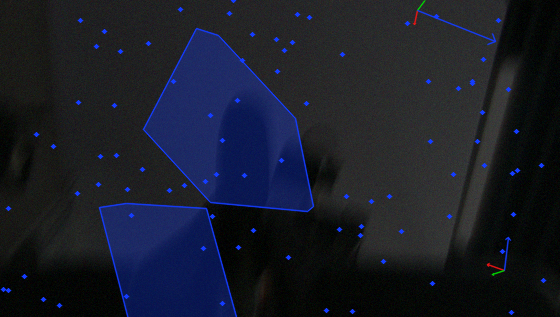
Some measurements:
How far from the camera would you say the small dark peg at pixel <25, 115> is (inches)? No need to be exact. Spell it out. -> eighteen inches
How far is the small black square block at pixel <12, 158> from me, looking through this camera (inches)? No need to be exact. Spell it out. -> eighteen inches
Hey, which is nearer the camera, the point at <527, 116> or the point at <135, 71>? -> the point at <135, 71>
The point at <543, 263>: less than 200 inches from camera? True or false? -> true
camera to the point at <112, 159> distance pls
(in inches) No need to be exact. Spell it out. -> twenty-nine inches
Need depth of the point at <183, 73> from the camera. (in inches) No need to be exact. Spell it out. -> twenty-nine inches
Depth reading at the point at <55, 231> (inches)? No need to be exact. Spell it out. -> twenty-six inches
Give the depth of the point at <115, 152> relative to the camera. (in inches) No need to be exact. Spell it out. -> twenty-nine inches
